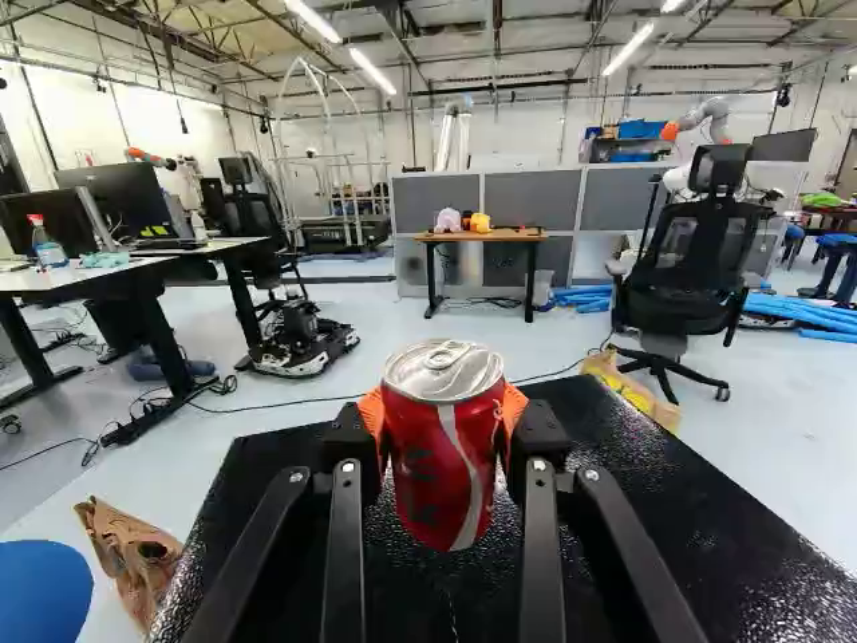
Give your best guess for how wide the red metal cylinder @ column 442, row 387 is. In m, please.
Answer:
0.047 m
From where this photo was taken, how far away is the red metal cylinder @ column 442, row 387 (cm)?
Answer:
13.7 cm
